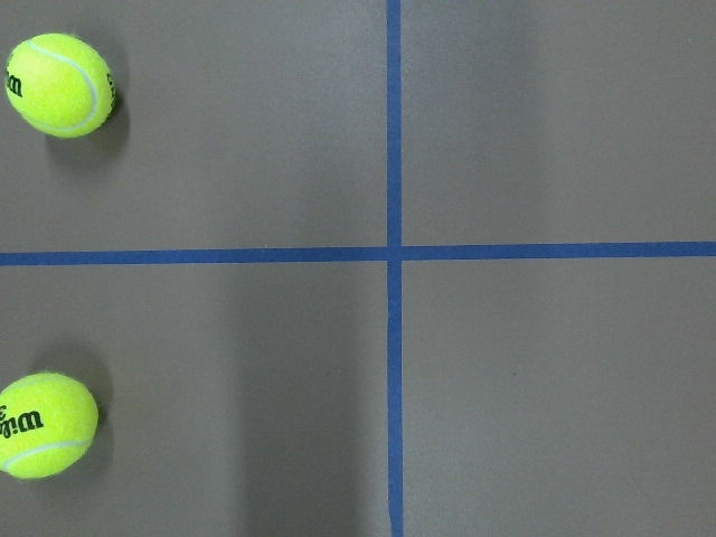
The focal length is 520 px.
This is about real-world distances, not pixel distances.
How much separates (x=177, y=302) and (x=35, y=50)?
0.626ft

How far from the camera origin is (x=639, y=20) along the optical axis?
362 mm

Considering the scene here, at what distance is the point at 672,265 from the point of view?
1.154 ft

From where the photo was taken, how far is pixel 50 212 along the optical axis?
39.6 cm

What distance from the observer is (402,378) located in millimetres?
365

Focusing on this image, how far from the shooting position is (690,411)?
34.6 cm

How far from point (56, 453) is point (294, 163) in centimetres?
25.0

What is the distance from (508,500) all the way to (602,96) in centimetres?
28.8

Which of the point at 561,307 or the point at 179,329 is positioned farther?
the point at 179,329

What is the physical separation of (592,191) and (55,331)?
40.6 centimetres

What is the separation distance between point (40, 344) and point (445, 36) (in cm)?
38.0

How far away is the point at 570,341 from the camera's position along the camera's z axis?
1.166 ft

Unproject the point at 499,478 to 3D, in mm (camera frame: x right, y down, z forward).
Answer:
(97, 146, 355)

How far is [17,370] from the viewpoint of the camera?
392 millimetres

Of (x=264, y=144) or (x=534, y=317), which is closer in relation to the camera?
(x=534, y=317)

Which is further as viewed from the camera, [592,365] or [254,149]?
[254,149]

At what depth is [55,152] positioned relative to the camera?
398mm

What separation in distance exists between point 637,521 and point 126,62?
49.5 cm

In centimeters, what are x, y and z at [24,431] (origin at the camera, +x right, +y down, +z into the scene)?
(-20.9, 10.3, 32.1)

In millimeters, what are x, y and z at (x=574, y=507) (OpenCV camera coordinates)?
(147, 163, 349)

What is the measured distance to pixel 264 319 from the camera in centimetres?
37.6
